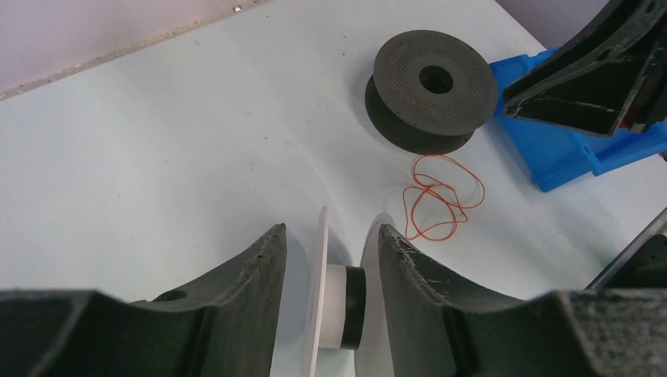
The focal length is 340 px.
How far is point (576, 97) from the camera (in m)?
0.258
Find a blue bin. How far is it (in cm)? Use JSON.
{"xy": [563, 153], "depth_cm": 48.5}
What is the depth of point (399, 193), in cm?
51.2
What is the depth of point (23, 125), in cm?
48.1
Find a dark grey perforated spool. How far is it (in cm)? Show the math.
Pixel: (434, 86)
Edges: (372, 75), (492, 112)
Size in the image = √((492 − 372)² + (112 − 75)²) = 126 px
Real size ≈ 18.8 cm
Depth = focal length × real size ÷ size in the image = 340 × 18.8 ÷ 126 = 50.7 cm
